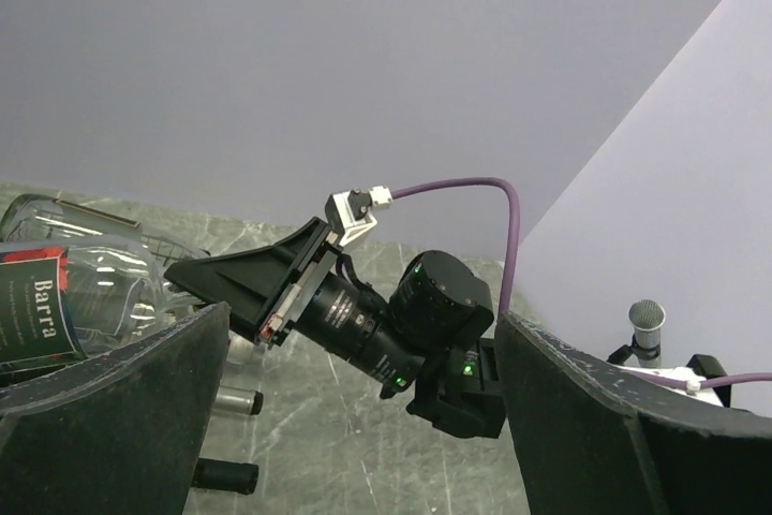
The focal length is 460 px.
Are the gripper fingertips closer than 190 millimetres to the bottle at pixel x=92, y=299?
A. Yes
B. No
B. No

